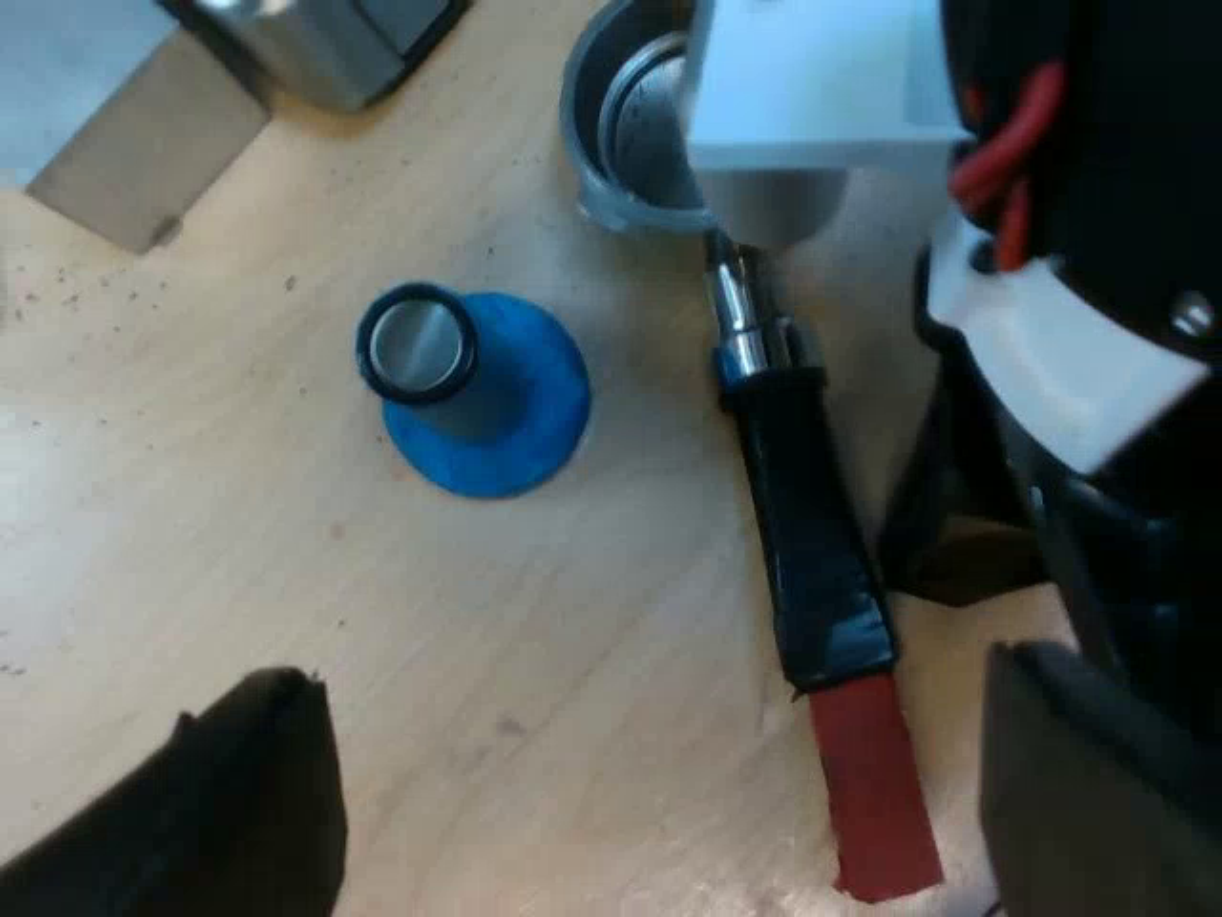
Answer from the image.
**Estimate the offset from the camera to the blue tamper in millimeters, expressed along x right, y down, z forward.**
[-29, -21, 229]

**What translation vector, in millimeters, points from the camera to the dark handle? Axes: x right, y down, z forward.**
[45, 26, 257]

